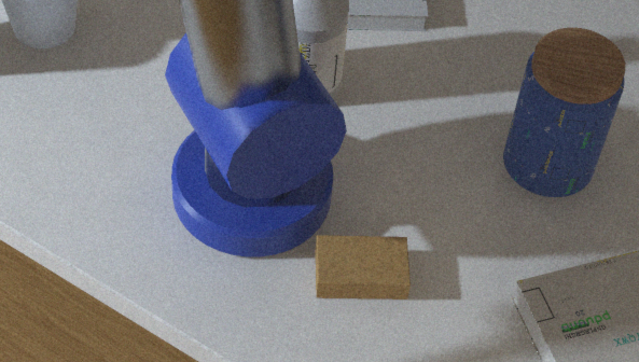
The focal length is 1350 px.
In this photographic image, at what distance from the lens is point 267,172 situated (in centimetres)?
106.4

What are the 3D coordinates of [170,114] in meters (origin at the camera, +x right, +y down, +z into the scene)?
(-0.136, -0.061, 1.233)

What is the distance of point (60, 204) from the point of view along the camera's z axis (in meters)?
1.164

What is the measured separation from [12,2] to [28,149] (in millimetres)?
136

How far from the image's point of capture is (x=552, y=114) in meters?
1.113

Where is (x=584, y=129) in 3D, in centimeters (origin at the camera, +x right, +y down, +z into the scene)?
(22.1, -4.3, 112.1)

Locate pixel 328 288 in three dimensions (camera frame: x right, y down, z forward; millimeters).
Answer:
(7, 88, 1107)

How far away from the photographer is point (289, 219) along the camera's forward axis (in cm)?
112.5

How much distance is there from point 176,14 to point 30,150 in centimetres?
21.2

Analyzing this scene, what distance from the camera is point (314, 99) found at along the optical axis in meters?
1.030

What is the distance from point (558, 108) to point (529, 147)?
0.207 ft

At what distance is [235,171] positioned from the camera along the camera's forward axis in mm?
1041

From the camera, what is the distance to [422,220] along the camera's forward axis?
117.6 cm

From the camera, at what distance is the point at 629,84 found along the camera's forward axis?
4.235 ft

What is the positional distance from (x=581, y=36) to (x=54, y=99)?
0.477 m

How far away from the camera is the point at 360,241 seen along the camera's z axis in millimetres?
1129
